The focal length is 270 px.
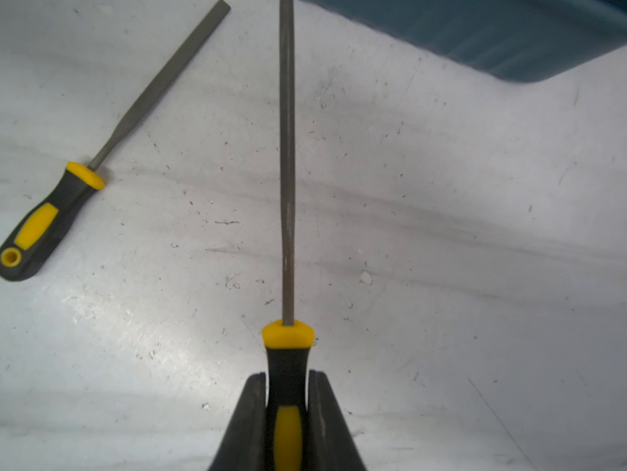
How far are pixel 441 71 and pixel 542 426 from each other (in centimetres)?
23.7

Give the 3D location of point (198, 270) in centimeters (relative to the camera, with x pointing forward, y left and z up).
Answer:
(14.6, 6.4, -1.8)

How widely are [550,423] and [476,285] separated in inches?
4.20

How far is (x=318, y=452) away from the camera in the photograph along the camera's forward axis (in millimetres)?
66

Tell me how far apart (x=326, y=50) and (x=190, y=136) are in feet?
0.32

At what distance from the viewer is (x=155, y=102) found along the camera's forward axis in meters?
0.14

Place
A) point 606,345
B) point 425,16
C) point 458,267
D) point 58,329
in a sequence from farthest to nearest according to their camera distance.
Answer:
point 606,345, point 458,267, point 425,16, point 58,329

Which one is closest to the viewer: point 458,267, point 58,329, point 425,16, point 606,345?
point 58,329

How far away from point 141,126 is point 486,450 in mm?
284

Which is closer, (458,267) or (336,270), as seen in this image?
(336,270)

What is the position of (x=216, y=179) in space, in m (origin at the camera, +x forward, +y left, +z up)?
(0.150, 0.056, 0.030)

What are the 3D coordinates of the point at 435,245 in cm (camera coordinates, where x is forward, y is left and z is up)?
(18.6, -7.8, -0.6)

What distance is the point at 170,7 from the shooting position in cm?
14.5

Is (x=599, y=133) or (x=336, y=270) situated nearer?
(x=336, y=270)

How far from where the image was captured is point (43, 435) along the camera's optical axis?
0.412 ft

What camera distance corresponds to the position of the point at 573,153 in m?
0.22

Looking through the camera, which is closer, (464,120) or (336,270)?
(336,270)

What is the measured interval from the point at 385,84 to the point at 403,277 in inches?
4.54

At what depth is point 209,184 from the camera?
0.15 meters

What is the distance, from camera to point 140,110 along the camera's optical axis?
0.456ft

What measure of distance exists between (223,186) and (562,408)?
10.66 inches

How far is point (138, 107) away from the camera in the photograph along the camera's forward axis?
0.455 feet

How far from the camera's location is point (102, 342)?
0.436 feet
